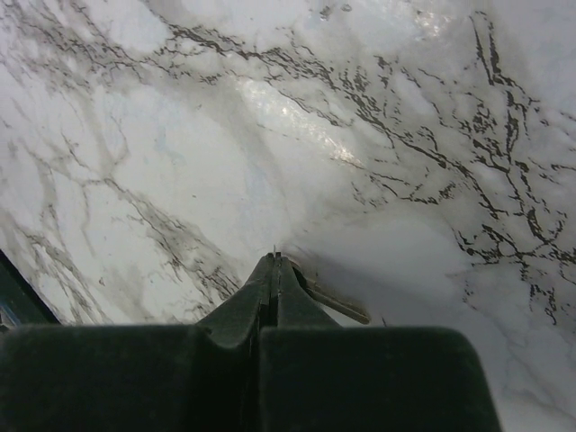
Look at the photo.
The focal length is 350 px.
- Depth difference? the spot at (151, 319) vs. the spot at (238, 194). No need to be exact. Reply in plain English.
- Roughly 75 mm.
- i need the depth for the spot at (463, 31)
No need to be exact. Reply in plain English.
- That's 103 mm.
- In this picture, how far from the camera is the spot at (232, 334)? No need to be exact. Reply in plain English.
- The camera is 72 mm from the spot at (232, 334).
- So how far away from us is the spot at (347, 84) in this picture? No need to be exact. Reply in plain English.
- The spot at (347, 84) sits about 126 mm away.
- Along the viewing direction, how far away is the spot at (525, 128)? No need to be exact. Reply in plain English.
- Maybe 102 mm.
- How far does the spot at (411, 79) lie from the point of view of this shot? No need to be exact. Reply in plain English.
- Depth: 114 mm.
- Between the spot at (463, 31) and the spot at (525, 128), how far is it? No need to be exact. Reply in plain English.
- 34 mm
